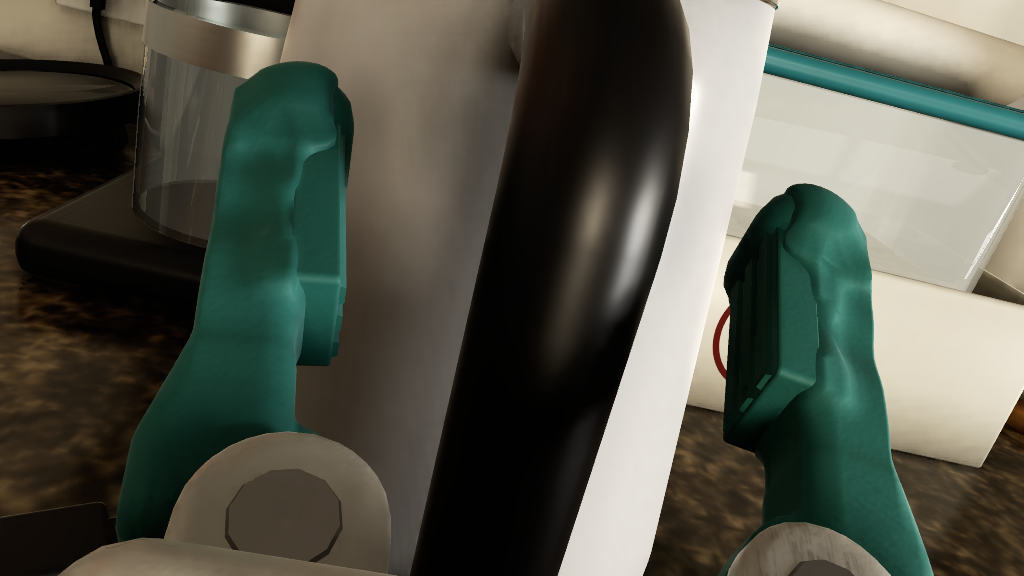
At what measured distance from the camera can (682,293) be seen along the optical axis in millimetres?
189

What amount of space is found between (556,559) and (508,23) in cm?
10.0

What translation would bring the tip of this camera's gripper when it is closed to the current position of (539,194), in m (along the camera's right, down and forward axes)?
(-0.003, 0.005, -0.027)

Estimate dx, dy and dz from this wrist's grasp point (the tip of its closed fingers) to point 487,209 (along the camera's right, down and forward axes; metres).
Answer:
(-0.012, 0.000, 0.040)

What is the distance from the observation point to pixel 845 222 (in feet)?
0.369

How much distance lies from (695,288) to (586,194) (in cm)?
10.8

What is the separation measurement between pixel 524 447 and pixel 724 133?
107 millimetres

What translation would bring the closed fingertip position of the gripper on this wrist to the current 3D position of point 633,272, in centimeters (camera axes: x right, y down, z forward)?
(0.9, 1.4, -2.4)

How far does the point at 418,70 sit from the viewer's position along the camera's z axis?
15.9cm

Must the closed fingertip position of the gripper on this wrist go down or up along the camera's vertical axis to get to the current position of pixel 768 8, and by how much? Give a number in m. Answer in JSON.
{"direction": "up", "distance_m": 0.049}

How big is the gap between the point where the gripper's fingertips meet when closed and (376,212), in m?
0.058

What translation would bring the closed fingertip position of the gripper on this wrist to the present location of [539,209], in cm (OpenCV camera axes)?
(-0.3, 0.6, -2.7)

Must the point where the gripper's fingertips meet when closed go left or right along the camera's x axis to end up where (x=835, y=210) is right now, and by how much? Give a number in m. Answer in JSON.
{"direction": "right", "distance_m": 0.041}

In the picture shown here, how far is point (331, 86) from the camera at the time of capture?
105 mm

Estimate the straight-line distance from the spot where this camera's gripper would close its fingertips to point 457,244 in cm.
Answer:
4.7

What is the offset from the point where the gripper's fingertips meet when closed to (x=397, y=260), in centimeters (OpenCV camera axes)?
(-3.1, 1.0, 4.6)

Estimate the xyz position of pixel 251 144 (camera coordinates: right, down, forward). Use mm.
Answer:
(-33, -18, 98)

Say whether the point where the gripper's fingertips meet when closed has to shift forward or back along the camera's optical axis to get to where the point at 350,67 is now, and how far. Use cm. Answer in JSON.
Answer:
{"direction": "forward", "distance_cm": 4.5}

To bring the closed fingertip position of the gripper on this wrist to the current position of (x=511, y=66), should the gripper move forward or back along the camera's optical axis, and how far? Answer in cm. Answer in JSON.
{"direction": "forward", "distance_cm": 3.3}

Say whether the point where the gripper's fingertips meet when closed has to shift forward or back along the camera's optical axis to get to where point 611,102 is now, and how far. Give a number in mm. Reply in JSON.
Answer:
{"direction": "back", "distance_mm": 28}
